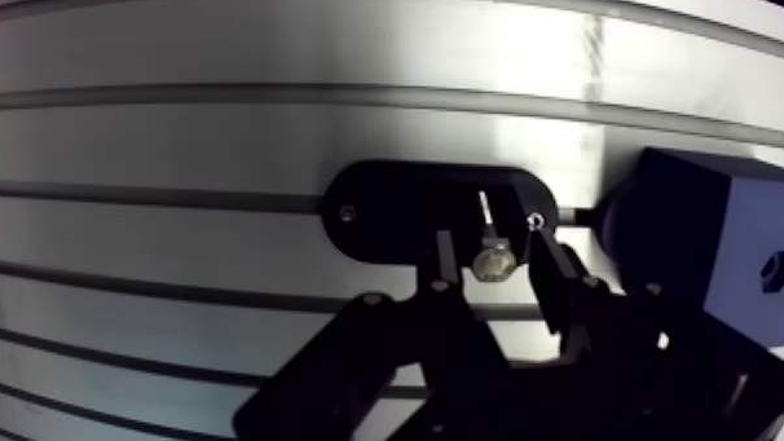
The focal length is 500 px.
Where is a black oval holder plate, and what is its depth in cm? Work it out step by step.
Pixel: (393, 199)
Endpoints: (321, 209), (556, 220)
Size in the image = √((556 - 321)² + (220 - 209)²) = 235 px
Physical size ≈ 10.4 cm
Distance = focal length · physical size / size in the image = 500 · 10.4 / 235 = 22.1 cm
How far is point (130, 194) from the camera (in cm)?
22.3
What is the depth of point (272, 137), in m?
0.21
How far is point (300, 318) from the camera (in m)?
0.24
